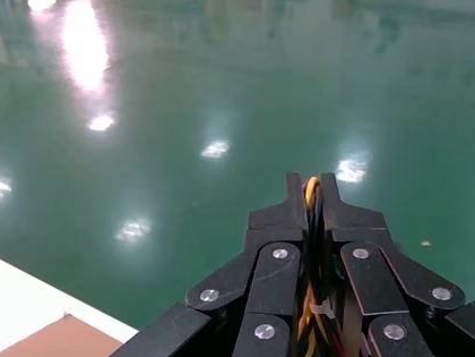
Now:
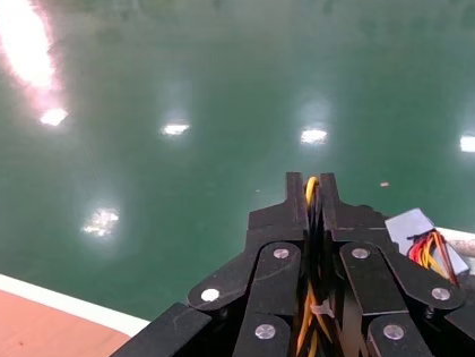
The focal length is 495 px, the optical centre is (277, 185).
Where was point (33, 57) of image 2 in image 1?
[91, 66]
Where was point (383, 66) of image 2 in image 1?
[432, 118]
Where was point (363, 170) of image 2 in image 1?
[403, 222]
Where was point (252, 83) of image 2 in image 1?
[301, 120]
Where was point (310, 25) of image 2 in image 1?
[362, 68]
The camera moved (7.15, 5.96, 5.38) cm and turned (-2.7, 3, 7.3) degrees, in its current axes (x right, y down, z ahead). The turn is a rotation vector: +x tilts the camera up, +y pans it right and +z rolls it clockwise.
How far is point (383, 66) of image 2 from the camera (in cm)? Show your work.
Same point in image 1: (432, 118)
Lens distortion: small
With the camera's turn undone = (432, 118) rotated by (2.7, -3, -7.3) degrees = (394, 78)
Disparity in y = 78 - 66 = 12 px
Pixels from centre = 78 - 185 = -107 px
Depth = (focal length * move down - pixels from centre * move ahead) / disparity = (495 * 5.96 - (-107) * 5.38) / 12 = (2950.2 - (-575.66)) / 12 = 3525.86 / 12 = 293.8 cm
